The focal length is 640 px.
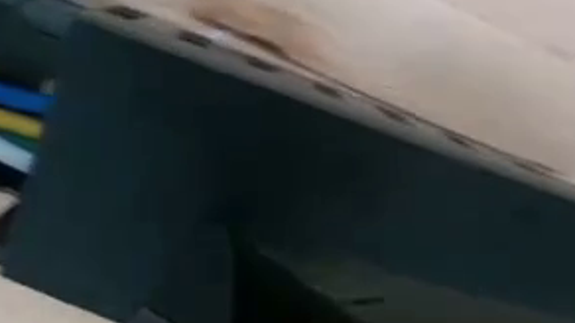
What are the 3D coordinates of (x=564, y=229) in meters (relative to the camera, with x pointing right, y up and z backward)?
(0.044, -0.011, -0.114)

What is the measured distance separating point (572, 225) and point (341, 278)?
0.06 metres

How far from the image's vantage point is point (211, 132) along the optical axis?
105 mm

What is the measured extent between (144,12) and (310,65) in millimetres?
35

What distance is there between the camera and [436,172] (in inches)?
4.31

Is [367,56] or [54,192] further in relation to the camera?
[367,56]

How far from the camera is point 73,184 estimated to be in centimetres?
10.6

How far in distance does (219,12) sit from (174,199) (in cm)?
4.1

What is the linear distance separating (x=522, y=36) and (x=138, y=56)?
0.08 metres

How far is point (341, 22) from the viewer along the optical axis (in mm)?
128

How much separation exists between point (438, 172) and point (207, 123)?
3.8 centimetres

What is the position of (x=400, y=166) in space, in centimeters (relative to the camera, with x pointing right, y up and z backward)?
(1.8, -0.1, -10.9)

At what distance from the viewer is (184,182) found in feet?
0.35

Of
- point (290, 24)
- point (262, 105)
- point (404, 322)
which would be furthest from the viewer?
point (290, 24)

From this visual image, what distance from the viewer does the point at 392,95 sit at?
5.25 inches

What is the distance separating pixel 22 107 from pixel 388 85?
7.4 cm

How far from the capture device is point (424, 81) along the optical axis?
133 mm

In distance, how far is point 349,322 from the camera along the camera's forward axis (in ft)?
0.20

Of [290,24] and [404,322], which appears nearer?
[404,322]

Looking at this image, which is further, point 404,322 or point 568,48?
point 568,48

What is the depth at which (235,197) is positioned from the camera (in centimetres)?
10.8

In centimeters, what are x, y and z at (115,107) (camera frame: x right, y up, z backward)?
(-2.9, 0.9, -10.3)

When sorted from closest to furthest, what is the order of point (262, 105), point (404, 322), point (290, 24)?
point (404, 322), point (262, 105), point (290, 24)
